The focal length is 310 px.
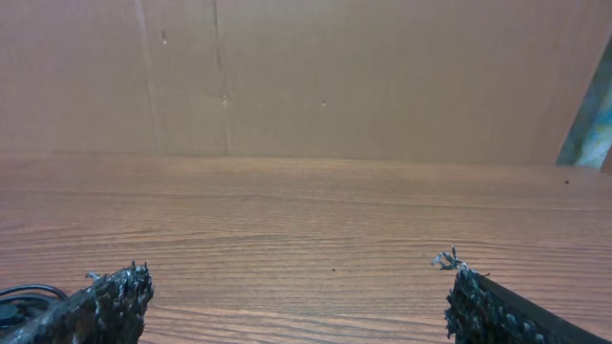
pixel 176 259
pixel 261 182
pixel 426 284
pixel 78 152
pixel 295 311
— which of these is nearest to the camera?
pixel 295 311

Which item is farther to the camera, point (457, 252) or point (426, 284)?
point (457, 252)

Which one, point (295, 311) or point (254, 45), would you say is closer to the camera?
point (295, 311)

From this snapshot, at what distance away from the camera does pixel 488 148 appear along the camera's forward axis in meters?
0.612

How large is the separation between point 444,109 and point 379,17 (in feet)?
0.683

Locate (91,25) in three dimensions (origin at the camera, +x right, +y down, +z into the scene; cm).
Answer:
(-38.2, -26.2, 55.4)

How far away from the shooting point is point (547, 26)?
0.517 metres

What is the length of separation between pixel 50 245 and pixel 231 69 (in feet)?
1.268

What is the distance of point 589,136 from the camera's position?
1.932ft

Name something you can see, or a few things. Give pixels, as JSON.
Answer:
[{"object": "cables", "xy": [20, 296]}]

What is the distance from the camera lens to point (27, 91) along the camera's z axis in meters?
0.610

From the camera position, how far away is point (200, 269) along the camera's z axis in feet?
1.147

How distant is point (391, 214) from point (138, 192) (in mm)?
404

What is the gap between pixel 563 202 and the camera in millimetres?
488

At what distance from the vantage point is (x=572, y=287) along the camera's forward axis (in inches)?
12.93

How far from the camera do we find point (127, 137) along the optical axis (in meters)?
0.640

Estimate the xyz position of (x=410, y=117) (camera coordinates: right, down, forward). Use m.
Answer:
(0.206, -0.103, 0.595)

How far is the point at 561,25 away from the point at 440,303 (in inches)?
20.54
